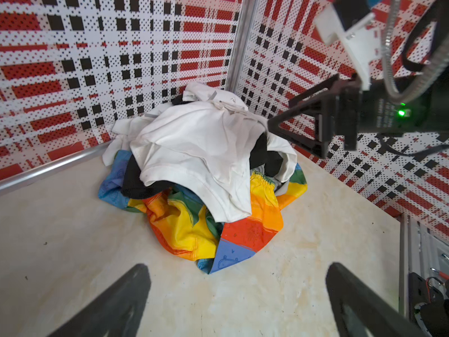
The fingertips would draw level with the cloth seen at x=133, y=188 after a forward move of 22.6 centimetres.
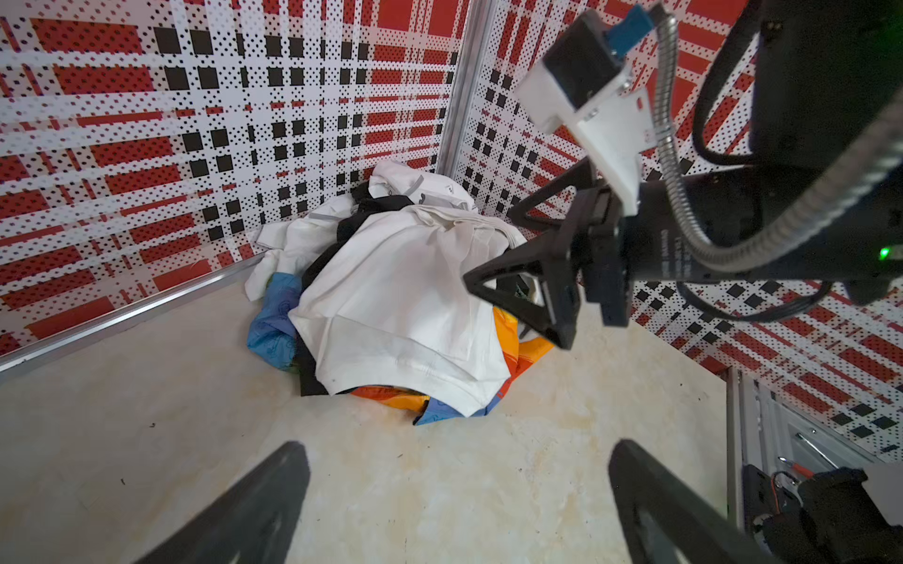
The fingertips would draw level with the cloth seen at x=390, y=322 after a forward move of 23.4 centimetres.
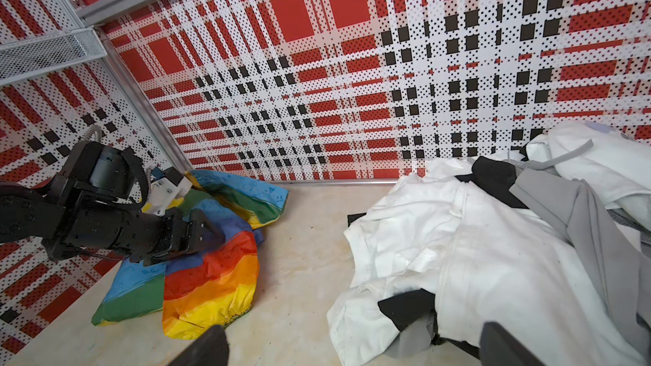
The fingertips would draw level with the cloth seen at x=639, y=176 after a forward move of 24.0 centimetres.
